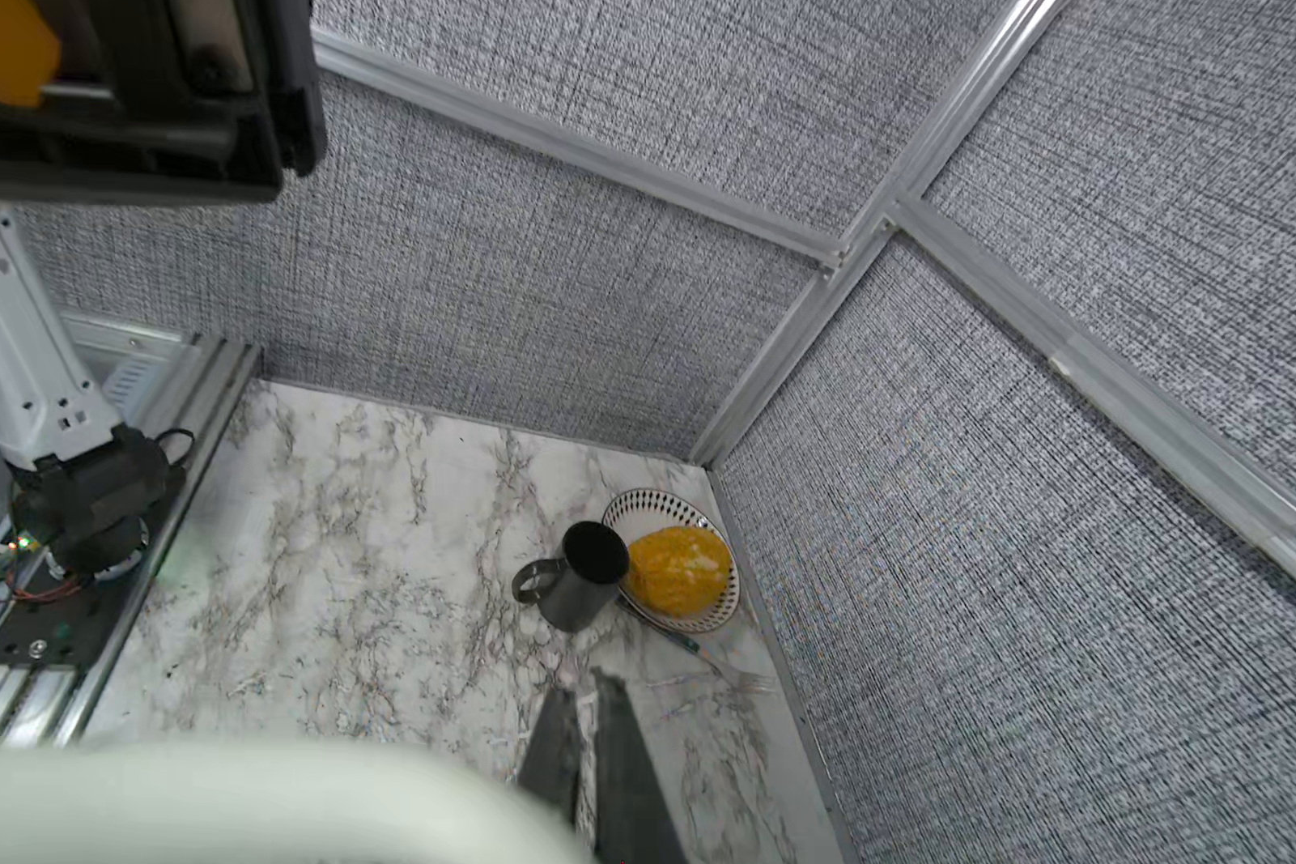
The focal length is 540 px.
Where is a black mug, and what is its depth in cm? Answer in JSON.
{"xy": [571, 581], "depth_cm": 58.3}
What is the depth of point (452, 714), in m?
0.527
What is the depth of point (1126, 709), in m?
0.440
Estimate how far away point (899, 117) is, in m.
0.666
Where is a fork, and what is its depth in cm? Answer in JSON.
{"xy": [749, 683], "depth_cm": 68.5}
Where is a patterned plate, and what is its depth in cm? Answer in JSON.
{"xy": [642, 511], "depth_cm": 79.3}
